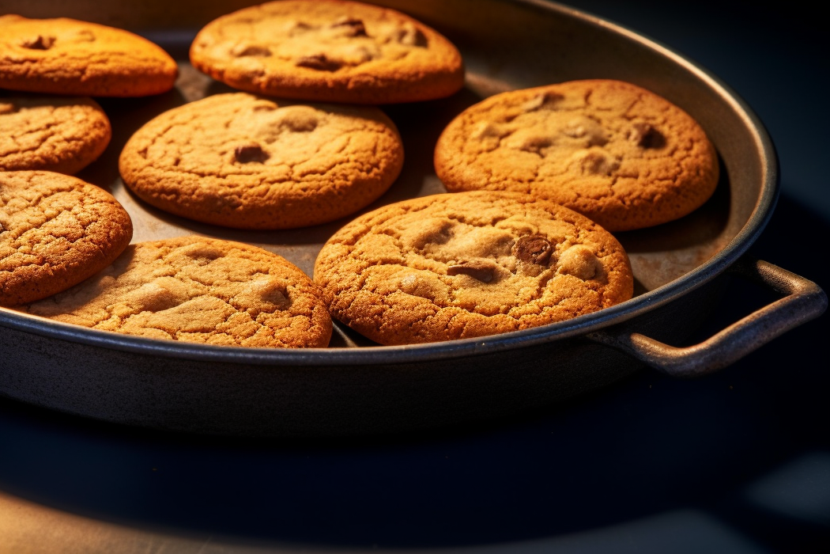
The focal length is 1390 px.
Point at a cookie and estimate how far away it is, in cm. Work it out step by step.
Position in the image: (468, 267)
Edge pixels: (314, 276), (627, 260)
Apparent size = sqrt((627 - 314)^2 + (276 - 260)^2) = 313 px
Physical size: about 8.0 cm
Depth = focal length * physical size / apparent size = 1390 * 8.0 / 313 = 35.5 cm
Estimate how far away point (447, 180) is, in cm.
40.2
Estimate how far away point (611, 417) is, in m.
0.336
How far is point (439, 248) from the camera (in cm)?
36.0
